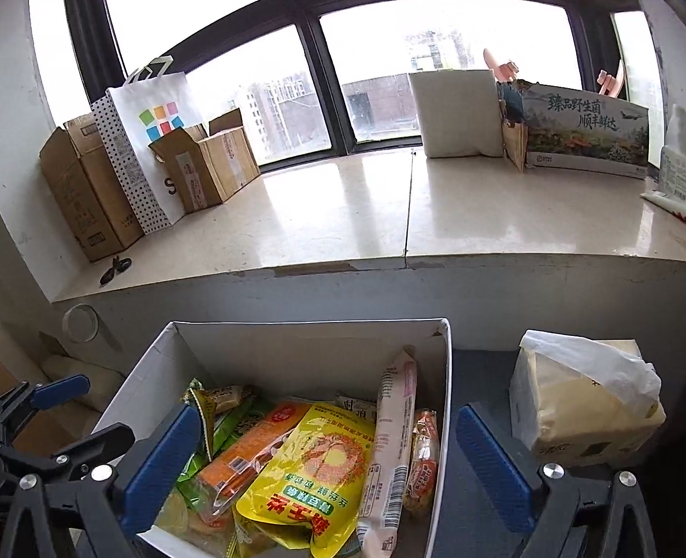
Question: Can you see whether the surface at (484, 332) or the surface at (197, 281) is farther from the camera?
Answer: the surface at (197, 281)

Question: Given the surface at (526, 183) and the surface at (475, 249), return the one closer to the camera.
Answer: the surface at (475, 249)

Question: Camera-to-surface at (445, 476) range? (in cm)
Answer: 22.0 centimetres

